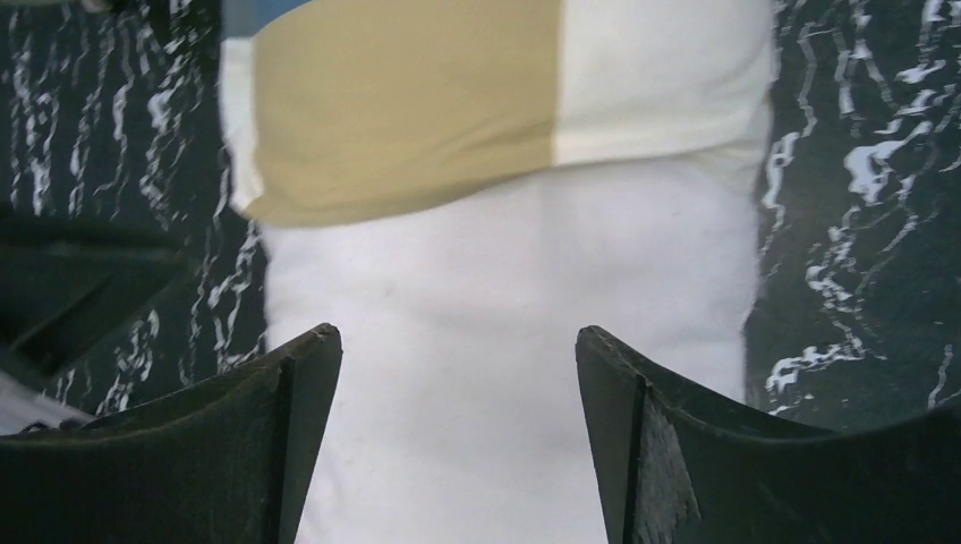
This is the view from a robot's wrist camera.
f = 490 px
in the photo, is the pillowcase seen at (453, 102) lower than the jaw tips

No.

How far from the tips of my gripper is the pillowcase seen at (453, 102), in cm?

About 10.3 centimetres from the pillowcase seen at (453, 102).

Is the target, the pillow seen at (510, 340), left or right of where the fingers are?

Right, as far as I can tell.

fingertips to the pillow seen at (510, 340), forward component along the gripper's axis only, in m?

Approx. 0.044 metres.

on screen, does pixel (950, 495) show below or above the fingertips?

In the frame, pixel (950, 495) is below the fingertips.

